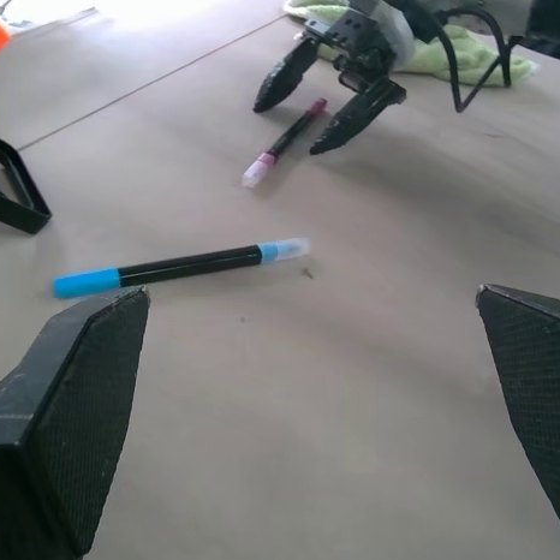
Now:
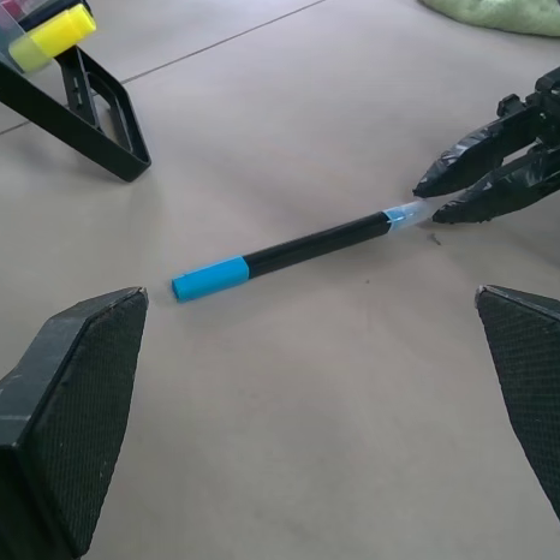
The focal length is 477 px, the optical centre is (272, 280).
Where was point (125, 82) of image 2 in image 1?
[21, 149]
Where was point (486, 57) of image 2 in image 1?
hidden
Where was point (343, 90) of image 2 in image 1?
[222, 139]
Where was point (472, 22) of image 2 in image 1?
hidden
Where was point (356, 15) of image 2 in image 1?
[238, 64]
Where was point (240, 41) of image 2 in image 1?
[129, 98]
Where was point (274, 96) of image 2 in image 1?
[159, 150]
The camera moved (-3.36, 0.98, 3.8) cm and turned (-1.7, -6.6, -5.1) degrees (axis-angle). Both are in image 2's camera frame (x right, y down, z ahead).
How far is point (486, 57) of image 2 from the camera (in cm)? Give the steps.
In image 1: hidden, so can't triangulate
Depth: about 38.9 cm
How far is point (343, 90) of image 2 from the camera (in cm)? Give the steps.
In image 1: (222, 139)
Lens distortion: small
Corrected for the turn = (222, 139) rotated by (1.7, 6.6, 5.1) degrees = (290, 123)
Shift in x = 290 - 343 = -53 px
Pixels from centre = 290 - 272 = 18 px
Depth = (focal length * move right - pixels from centre * move ahead) / shift = (477 * (-3.36) - 18 * 3.8) / (-53) = (-1602.72 - 68.4) / (-53) = -1671.12 / (-53) = 31.5 cm
